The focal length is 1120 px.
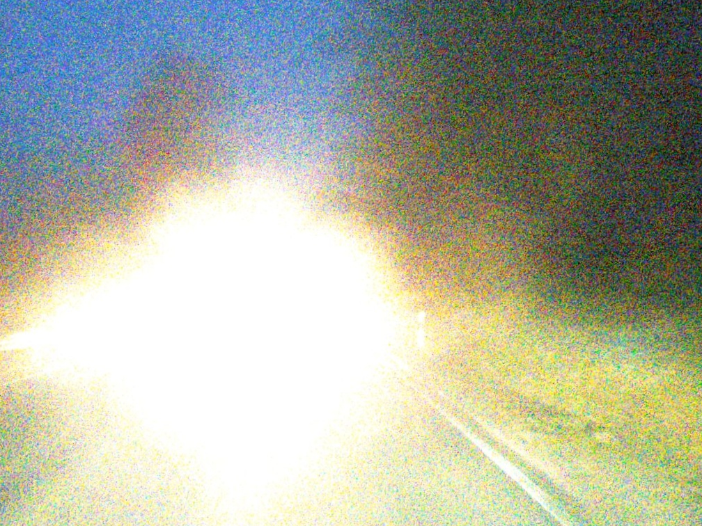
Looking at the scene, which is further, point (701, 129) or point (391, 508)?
point (701, 129)

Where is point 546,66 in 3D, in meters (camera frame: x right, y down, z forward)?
(4.67, -4.49, 27.21)

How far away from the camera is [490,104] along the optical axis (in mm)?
30340

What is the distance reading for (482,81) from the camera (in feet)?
102

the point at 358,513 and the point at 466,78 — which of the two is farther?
the point at 466,78

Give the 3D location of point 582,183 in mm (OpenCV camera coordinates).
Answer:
(5720, -1880, 28003)

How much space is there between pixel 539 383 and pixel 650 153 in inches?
270

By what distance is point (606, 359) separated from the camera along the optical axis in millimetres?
15953

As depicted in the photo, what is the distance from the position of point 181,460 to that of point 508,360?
11.1 metres

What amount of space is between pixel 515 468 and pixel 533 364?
28.9 ft

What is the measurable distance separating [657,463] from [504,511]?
208 cm

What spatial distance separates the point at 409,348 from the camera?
92.2ft

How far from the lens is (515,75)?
2900 centimetres

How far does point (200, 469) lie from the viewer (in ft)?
32.3

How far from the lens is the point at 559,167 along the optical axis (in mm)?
28416

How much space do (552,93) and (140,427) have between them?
18237 millimetres

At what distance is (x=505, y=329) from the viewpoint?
79.8ft

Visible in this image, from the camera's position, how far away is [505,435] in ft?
39.6

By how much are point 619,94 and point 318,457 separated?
13.9 meters

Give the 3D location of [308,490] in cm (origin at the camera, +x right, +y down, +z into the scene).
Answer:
(-33, 168, 866)

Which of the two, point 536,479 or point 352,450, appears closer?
point 536,479

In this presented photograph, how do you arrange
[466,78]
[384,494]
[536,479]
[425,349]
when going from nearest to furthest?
[384,494] < [536,479] < [425,349] < [466,78]

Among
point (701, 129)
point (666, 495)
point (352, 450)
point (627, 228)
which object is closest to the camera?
point (666, 495)
